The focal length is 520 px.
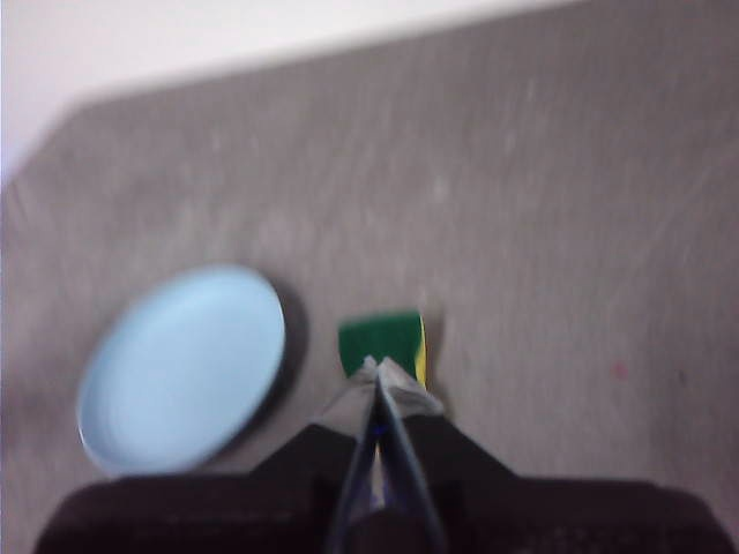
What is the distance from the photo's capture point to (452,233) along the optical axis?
18.53 inches

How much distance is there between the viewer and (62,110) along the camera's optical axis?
1.013 meters

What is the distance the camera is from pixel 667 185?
0.424 meters

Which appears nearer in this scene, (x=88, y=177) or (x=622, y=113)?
(x=622, y=113)

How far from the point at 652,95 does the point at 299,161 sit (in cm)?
37.2

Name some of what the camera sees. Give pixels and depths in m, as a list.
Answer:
- sponge (383, 342): 0.386 m
- plate (181, 367): 0.480 m

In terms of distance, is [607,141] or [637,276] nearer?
[637,276]

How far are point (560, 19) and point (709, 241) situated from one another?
1.167 feet

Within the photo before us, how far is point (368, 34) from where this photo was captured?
747mm

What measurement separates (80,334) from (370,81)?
45.1 centimetres

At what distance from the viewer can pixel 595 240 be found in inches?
16.37

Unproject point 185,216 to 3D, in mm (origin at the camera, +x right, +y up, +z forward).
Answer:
(-231, 71, 623)

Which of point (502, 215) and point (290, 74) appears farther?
point (290, 74)

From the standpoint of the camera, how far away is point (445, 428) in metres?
0.095

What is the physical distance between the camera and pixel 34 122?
1.060m

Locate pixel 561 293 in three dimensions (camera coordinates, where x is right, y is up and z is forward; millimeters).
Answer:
(140, -14, 399)

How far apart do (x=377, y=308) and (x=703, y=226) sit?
0.260 meters

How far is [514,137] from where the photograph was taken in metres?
0.516
